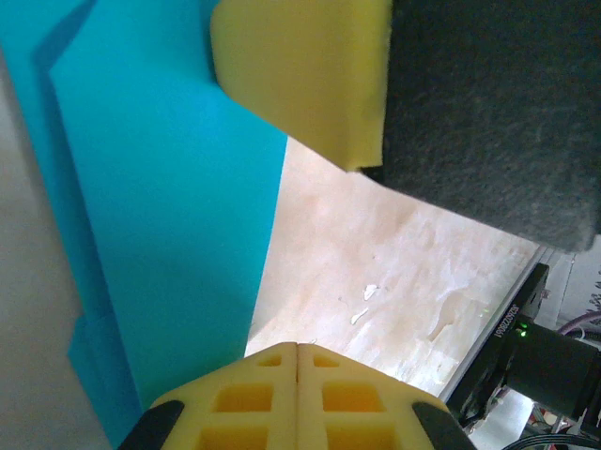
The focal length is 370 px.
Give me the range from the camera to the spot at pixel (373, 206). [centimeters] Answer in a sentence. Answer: The spot at pixel (373, 206) lies at roughly 12.7cm from the camera.
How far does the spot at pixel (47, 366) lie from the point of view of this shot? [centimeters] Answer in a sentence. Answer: The spot at pixel (47, 366) is at a depth of 6.6cm.
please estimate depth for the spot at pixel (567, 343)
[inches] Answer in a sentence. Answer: The depth of the spot at pixel (567, 343) is 11.9in.
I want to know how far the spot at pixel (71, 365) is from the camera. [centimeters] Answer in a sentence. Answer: Looking through the camera, the spot at pixel (71, 365) is about 6.9cm away.
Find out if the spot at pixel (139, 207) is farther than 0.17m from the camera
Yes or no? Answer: no
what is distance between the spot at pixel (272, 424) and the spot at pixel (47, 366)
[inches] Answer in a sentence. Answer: A straight line from the spot at pixel (272, 424) to the spot at pixel (47, 366) would be 1.7in long.
